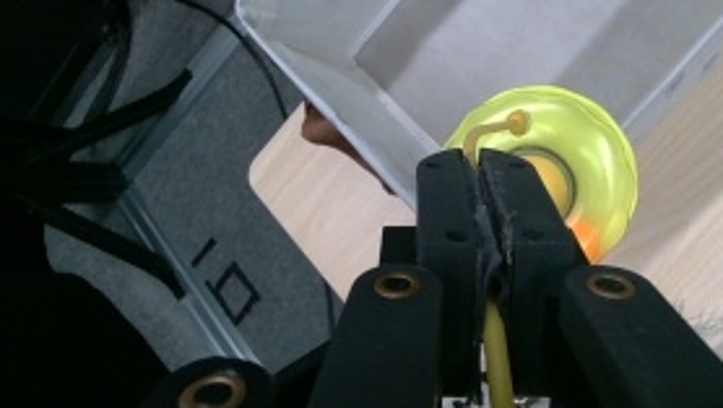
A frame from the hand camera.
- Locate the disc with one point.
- (573, 152)
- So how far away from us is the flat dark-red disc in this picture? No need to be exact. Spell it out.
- flat dark-red disc not visible
